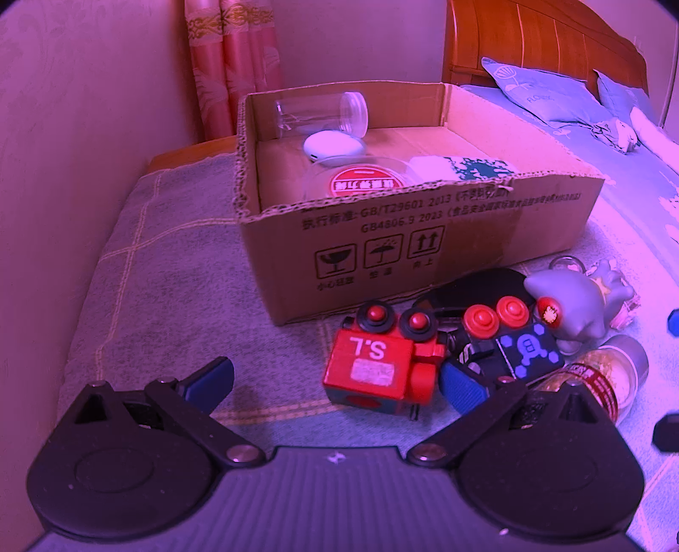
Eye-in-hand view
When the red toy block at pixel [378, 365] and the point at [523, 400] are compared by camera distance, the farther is the red toy block at pixel [378, 365].
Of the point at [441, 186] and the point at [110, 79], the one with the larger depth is the point at [110, 79].
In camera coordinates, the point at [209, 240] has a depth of twenty-two centimetres.
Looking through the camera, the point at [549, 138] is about twenty-one centimetres away.
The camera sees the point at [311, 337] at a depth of seventeen centimetres.
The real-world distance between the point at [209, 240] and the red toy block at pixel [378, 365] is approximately sixteen centimetres.
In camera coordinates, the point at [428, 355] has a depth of thirteen centimetres.
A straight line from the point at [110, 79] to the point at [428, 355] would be forty-two centimetres long.
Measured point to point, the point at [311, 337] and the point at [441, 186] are ten centimetres apart.
